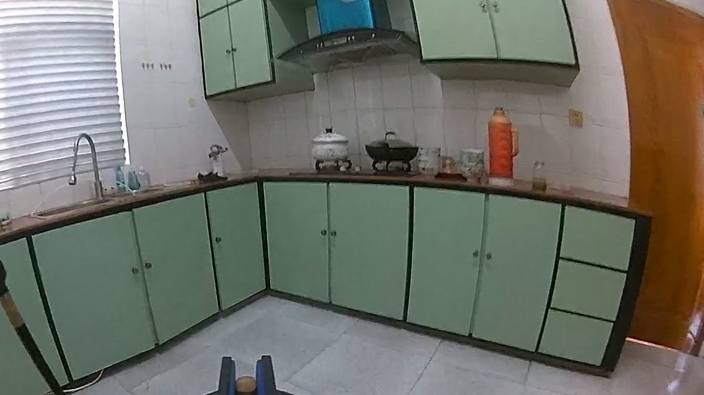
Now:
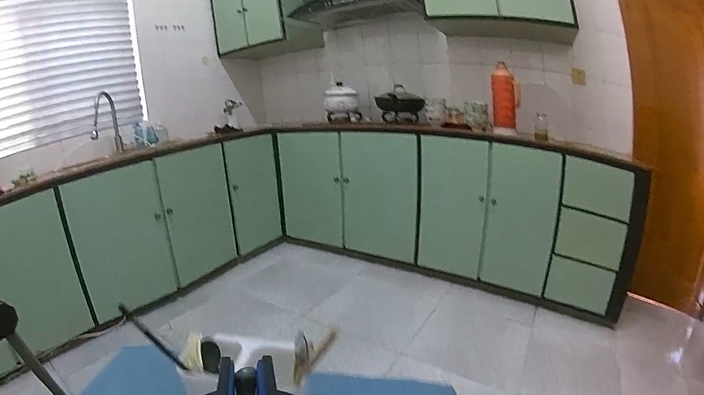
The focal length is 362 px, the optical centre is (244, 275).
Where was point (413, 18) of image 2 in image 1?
[407, 60]
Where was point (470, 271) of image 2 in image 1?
[462, 328]
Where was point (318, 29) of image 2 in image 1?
[309, 72]
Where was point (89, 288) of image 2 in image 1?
[62, 343]
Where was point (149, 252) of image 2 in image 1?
[126, 307]
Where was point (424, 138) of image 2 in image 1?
[417, 190]
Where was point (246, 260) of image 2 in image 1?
[228, 315]
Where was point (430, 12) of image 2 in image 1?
[426, 54]
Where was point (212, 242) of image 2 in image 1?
[192, 296]
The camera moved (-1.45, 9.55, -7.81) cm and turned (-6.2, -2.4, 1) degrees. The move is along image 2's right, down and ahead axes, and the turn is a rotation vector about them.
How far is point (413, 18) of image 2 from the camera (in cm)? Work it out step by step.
Same point in image 1: (407, 60)
Lens distortion: too large to triangulate
Depth ≈ 162.1 cm
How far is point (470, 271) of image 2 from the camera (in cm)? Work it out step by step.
Same point in image 1: (462, 328)
Lens distortion: too large to triangulate
Depth ≈ 157.2 cm
